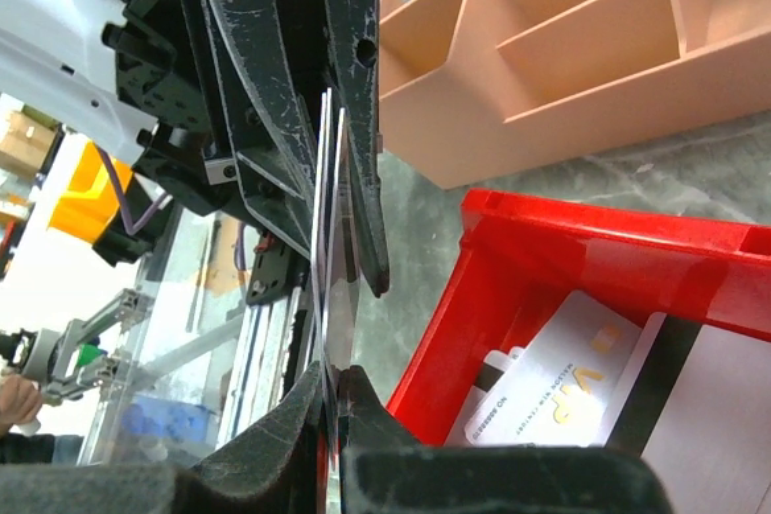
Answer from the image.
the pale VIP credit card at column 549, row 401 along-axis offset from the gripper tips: 3 centimetres
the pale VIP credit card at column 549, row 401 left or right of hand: right
